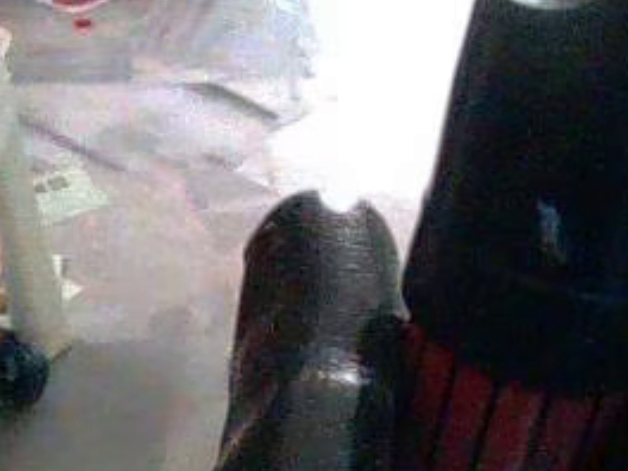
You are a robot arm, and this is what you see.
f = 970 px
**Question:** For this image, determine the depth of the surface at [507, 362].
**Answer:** 72 millimeters

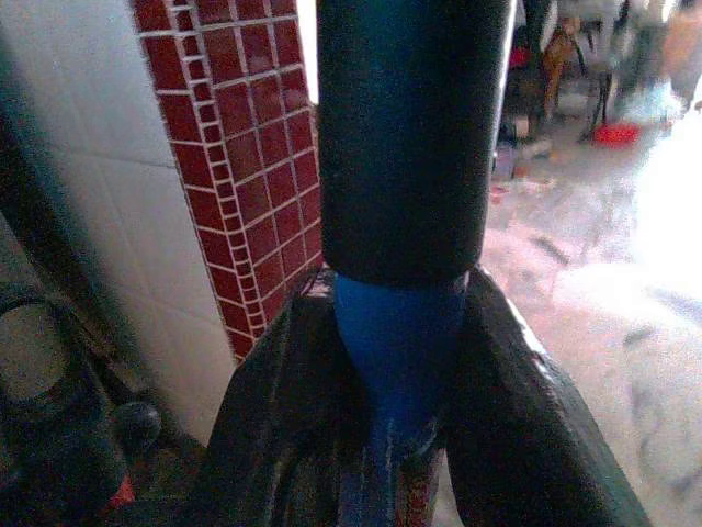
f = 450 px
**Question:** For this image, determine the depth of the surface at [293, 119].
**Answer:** 532 millimeters

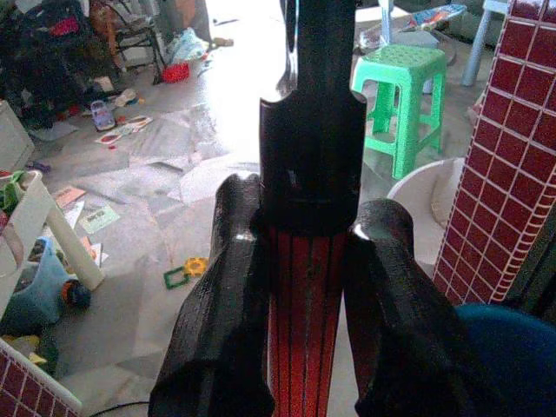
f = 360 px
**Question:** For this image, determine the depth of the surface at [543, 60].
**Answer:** 471 millimeters

